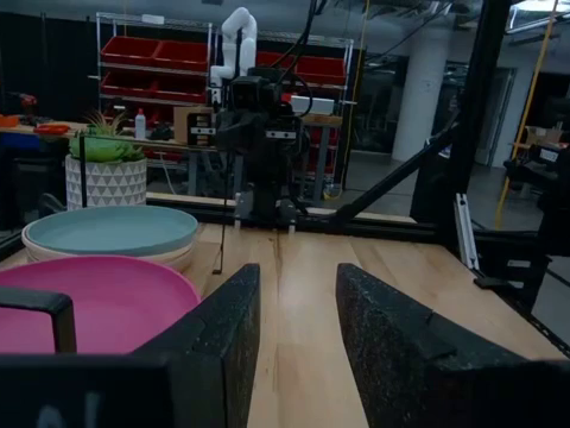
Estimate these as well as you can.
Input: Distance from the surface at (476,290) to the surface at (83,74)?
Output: roughly 392.2 cm
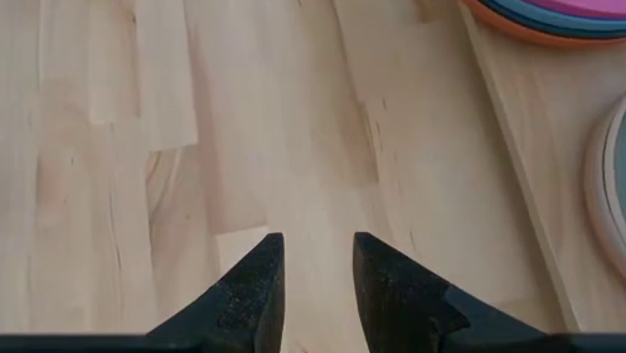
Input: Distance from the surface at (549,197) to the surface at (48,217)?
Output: roughly 36.8 cm
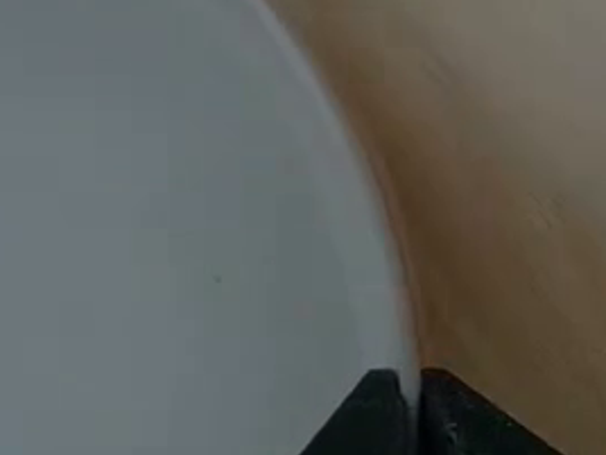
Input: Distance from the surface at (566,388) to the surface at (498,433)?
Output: roughly 7.8 cm
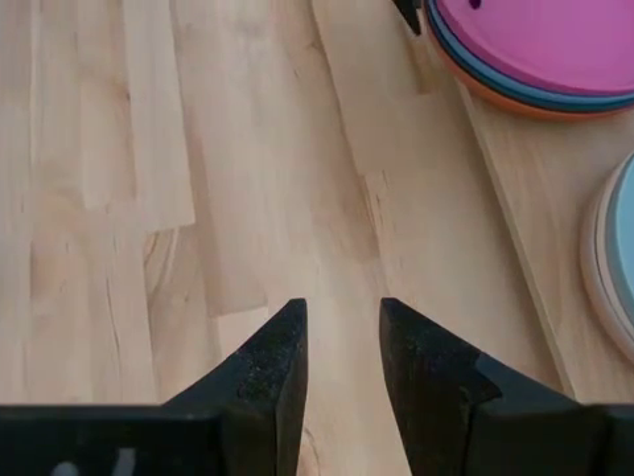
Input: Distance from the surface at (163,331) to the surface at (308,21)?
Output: roughly 30.9 cm
